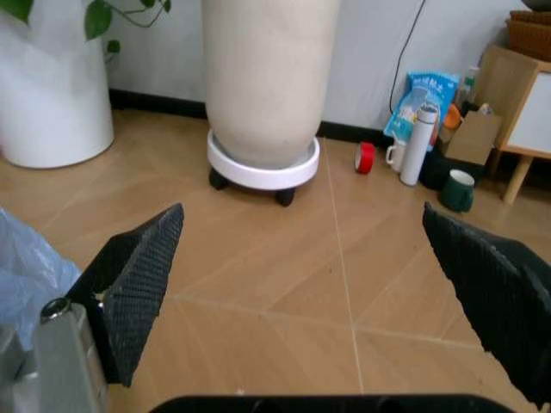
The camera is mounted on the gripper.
Which sits in front relative to the camera, the spot at pixel (318, 308) or the dark green mug at (457, 189)? Use a full sentence.
Answer: Of the spot at pixel (318, 308) and the dark green mug at (457, 189), the one in front from the camera's view is the spot at pixel (318, 308).
In this picture, how far from the camera is the white bottle at (417, 144) (millimeters)? Use a full sentence.
Answer: The distance between the lens and the white bottle at (417, 144) is 1034 millimeters.
Checking: how far is the white plant pot at (267, 77) from my camera right now (millimeters)? Use a full sentence.
Answer: The white plant pot at (267, 77) sits 722 millimeters from the camera.
